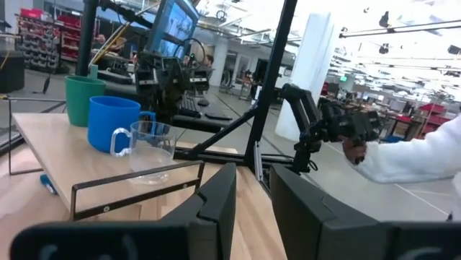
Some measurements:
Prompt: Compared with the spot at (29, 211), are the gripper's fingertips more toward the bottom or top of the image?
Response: top

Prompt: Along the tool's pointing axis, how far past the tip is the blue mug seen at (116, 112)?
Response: 0.313 metres

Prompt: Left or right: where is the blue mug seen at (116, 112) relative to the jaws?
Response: left

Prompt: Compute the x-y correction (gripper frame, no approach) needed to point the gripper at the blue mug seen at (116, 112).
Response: left 0.223 metres / down 0.055 metres

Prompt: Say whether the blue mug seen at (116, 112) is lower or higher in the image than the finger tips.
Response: higher

